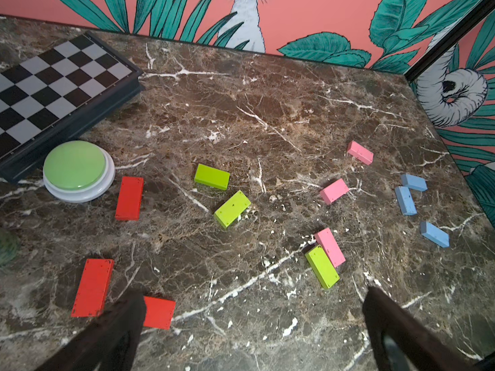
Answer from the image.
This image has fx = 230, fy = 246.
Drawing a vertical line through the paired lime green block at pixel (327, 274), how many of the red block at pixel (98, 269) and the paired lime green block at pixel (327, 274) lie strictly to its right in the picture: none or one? none
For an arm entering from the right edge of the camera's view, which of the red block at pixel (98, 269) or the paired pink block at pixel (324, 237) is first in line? the paired pink block
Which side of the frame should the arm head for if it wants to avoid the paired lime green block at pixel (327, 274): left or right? left
